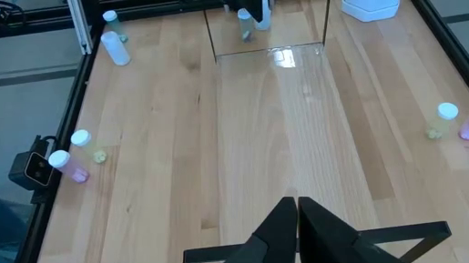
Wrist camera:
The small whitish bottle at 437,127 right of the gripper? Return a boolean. true
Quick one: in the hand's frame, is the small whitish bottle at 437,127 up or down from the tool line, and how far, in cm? down 5.5 cm
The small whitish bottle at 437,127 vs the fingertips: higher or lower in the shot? higher
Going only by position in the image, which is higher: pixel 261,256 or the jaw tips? the jaw tips
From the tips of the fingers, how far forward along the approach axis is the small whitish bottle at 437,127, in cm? 34.7 cm
